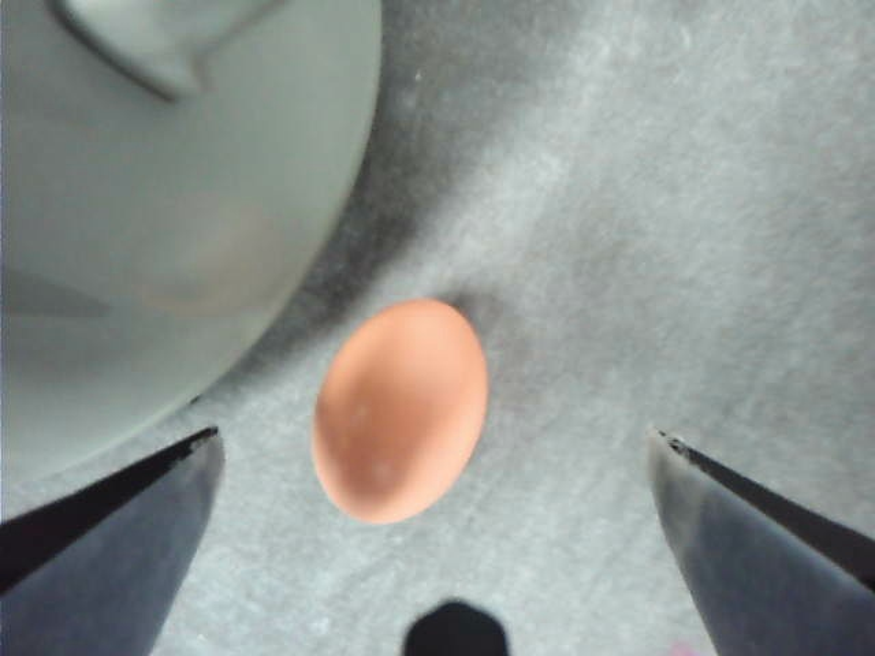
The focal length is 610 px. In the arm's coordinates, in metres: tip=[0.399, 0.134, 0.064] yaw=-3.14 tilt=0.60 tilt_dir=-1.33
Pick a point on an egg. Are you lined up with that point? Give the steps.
Egg: at (401, 410)
Spot straight below the gripper: (459, 446)
Gap right in the image ≈ -0.013 m
Gap up in the image ≈ 0.008 m
Image right, in the arm's axes = (cos(yaw), sin(yaw)) = (cos(-3.14), sin(-3.14)) = (-1.000, -0.002)
Image up, in the arm's axes = (-sin(yaw), cos(yaw)) = (0.002, -1.000)
Move = gap right × image right + gap up × image up = -0.013 × (-1.000, -0.002) + 0.008 × (0.002, -1.000) = (0.013, -0.008) m
New position = tip + move = (0.399, 0.134) + (0.013, -0.008) = (0.412, 0.126) m
Length of the move = √(0.013² + (-0.008)²) = 0.015 m
Lined up (within 0.02 m)? 0.015 < 0.02, so yes
